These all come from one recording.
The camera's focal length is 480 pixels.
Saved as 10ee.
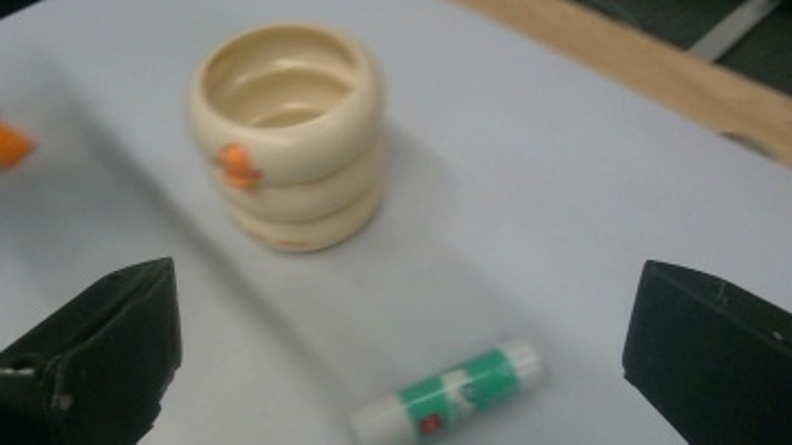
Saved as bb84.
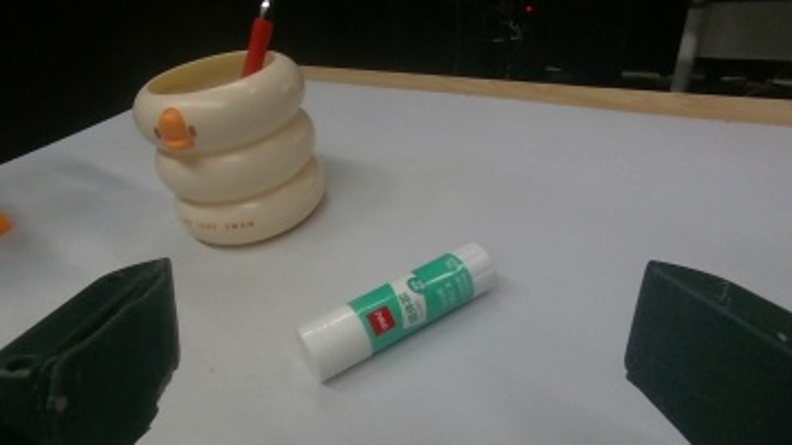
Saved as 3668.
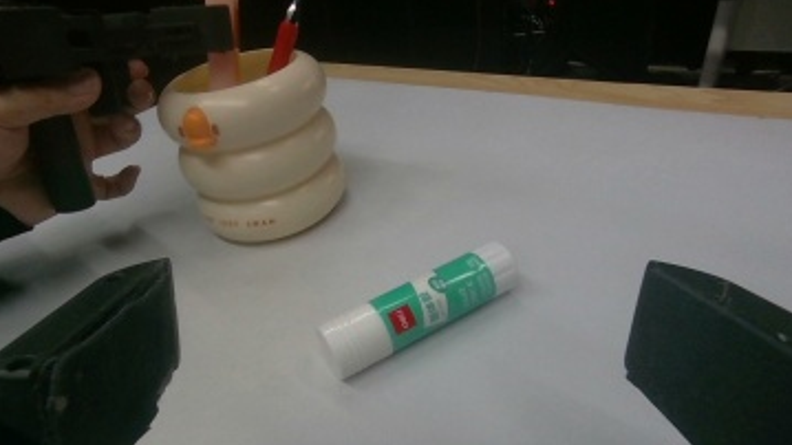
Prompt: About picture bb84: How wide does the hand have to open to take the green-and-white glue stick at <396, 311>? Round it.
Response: 2 cm

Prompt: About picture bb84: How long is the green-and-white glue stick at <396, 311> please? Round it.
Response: 10 cm

